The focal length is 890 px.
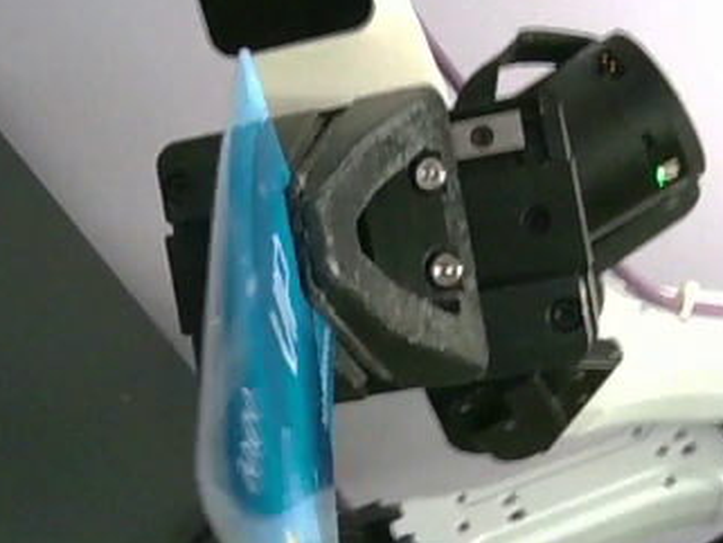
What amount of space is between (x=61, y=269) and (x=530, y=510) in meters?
0.406

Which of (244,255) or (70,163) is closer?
(244,255)

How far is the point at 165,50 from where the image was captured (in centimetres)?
78.1

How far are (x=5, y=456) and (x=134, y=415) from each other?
14.1 centimetres

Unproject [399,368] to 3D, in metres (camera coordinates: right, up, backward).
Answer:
(0.008, -0.019, -0.178)

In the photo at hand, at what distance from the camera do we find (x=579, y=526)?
1.570 feet

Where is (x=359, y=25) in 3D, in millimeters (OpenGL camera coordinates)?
(-1, 58, -211)

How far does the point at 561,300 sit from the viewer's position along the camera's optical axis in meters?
0.201

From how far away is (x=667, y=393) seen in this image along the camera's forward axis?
396 millimetres

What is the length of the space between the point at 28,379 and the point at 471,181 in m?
0.440

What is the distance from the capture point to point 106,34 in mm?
788

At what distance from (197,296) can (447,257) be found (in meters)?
0.063

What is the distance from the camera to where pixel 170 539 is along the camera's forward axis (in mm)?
586

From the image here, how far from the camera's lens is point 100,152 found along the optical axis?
809 millimetres

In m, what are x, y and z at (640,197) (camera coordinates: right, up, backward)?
(0.089, 0.024, -0.285)

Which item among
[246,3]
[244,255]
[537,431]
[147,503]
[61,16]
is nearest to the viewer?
[244,255]

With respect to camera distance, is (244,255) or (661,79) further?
(661,79)

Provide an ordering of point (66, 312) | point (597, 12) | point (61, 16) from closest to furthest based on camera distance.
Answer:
point (66, 312), point (597, 12), point (61, 16)

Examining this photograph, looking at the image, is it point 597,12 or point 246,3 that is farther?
point 597,12

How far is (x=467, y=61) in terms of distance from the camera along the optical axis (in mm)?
739

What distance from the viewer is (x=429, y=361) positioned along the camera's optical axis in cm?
17.7

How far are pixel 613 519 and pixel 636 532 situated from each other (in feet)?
0.060

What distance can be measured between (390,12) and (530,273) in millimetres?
74
